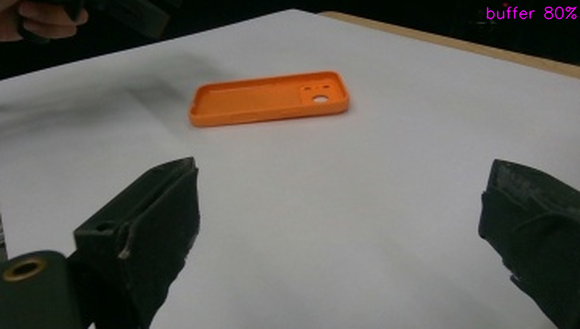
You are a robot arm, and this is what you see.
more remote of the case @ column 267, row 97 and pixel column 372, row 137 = case @ column 267, row 97
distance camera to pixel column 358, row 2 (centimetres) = 153
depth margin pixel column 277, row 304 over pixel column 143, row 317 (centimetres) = 11
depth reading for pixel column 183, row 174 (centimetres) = 8
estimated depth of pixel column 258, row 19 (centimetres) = 62
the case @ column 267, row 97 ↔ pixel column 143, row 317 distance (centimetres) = 31
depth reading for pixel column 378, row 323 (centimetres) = 16
